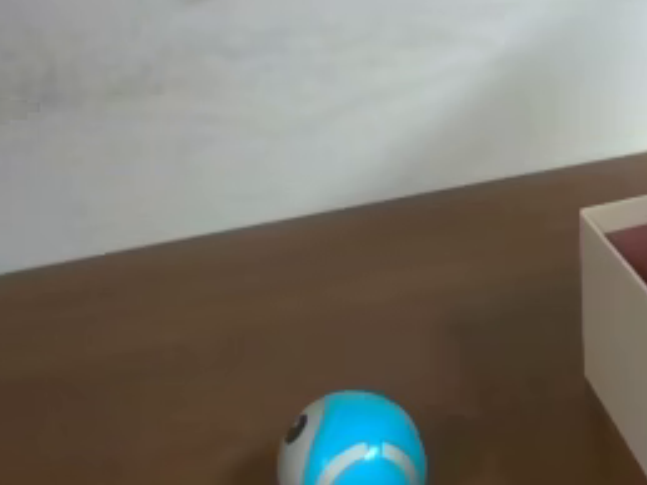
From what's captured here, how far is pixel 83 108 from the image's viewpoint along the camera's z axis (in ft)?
1.98

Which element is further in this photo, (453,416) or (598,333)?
(453,416)

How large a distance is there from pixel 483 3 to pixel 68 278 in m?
0.36

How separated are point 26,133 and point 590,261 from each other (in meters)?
0.42

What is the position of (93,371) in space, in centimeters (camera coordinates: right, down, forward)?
(-13.2, 7.6, 48.9)

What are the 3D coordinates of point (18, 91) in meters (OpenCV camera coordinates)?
(-0.206, -0.102, 0.596)

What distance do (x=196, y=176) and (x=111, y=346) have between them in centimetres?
16.5

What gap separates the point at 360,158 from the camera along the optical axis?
627mm

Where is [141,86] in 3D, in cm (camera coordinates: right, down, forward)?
(-12.5, -10.8, 59.8)

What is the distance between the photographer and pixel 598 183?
0.59 meters

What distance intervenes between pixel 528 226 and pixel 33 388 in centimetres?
32.8

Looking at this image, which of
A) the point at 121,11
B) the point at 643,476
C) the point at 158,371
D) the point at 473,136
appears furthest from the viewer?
the point at 473,136

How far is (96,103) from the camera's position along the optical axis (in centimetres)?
60.2

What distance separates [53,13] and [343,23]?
0.19m

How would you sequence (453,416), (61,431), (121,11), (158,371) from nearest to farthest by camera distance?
(453,416), (61,431), (158,371), (121,11)

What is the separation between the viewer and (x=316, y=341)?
1.550 ft

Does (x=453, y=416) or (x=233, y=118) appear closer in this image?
(x=453, y=416)

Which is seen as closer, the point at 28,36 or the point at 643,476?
the point at 643,476

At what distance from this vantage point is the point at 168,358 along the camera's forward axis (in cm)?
48.7

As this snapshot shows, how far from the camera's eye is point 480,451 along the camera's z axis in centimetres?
35.9

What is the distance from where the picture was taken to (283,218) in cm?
64.3

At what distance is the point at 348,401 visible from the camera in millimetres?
315

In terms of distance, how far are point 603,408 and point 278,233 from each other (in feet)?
1.02
